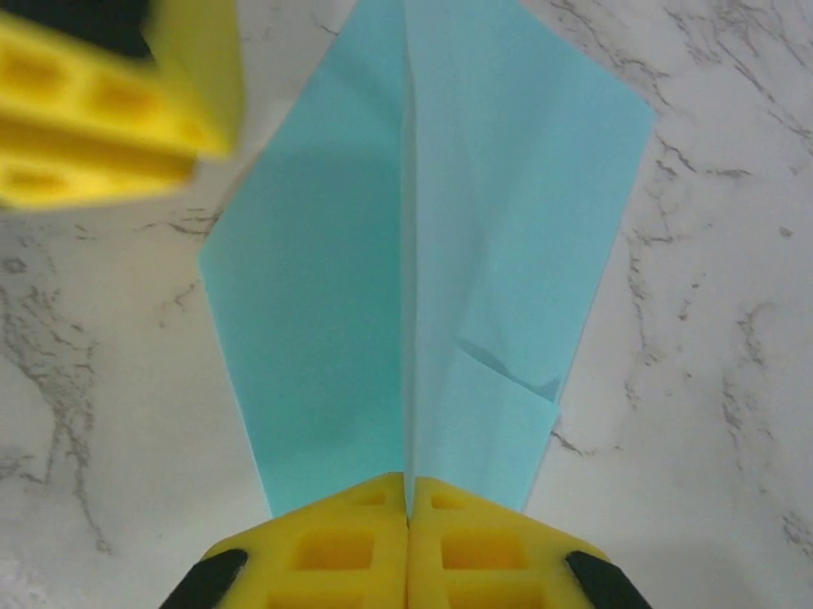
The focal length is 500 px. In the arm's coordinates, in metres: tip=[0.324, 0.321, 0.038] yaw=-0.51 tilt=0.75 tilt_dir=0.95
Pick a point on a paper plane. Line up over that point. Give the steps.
Paper plane: at (483, 229)
Spot straight below the gripper: (398, 494)
Error right in the picture ≈ 0.021 m
Error up in the picture ≈ 0.068 m
Picture right, in the arm's axes = (cos(yaw), sin(yaw)) = (cos(-0.51), sin(-0.51)) = (0.873, -0.488)
Picture up, in the arm's axes = (-sin(yaw), cos(yaw)) = (0.488, 0.873)
Move = error right × picture right + error up × picture up = 0.021 × (0.873, -0.488) + 0.068 × (0.488, 0.873) = (0.052, 0.049) m
New position = tip + move = (0.324, 0.321) + (0.052, 0.049) = (0.376, 0.370) m
Distance to move = √(0.052² + 0.049²) = 0.071 m
Lined up already (within 0.02 m)? 0.071 ≥ 0.02, so no
